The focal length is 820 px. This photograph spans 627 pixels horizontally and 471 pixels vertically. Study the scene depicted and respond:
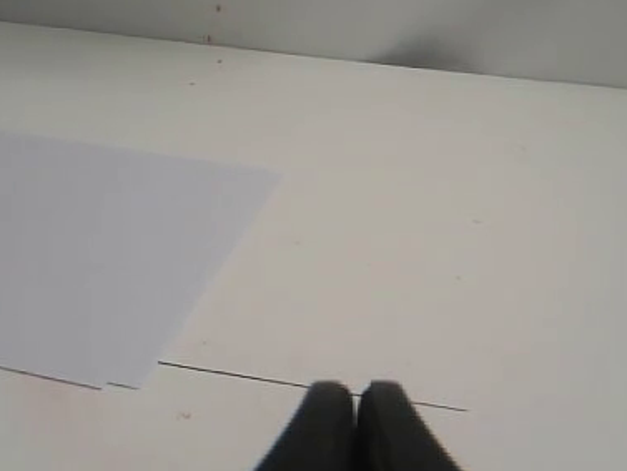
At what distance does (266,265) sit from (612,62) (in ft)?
1.223

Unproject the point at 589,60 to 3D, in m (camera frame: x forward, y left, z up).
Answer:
(0.667, -0.225, 0.142)

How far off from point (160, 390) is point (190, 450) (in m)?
0.040

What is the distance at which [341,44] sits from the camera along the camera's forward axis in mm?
711

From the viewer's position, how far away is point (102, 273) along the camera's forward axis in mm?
449

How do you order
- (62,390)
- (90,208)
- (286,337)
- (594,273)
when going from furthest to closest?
1. (90,208)
2. (594,273)
3. (286,337)
4. (62,390)

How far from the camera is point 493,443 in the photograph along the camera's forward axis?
0.348 m

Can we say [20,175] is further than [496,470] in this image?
Yes

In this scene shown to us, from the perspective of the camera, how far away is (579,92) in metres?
0.666

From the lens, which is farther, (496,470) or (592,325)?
(592,325)

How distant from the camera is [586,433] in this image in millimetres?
353

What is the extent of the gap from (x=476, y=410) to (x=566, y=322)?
8.4cm

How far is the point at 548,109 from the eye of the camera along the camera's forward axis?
63.7 centimetres

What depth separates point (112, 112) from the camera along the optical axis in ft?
2.039

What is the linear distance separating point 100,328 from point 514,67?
1.415ft

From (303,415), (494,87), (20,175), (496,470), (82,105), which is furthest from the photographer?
(494,87)

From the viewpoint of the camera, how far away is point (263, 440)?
34.8 cm

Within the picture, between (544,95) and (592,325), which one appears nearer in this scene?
(592,325)

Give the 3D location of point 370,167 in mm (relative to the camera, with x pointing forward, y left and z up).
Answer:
(553, -38, 46)

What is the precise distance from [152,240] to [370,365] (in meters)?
0.161

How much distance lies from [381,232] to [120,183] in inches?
6.83

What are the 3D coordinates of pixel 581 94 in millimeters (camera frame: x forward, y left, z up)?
(662, -217, 114)

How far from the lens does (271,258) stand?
1.518 ft
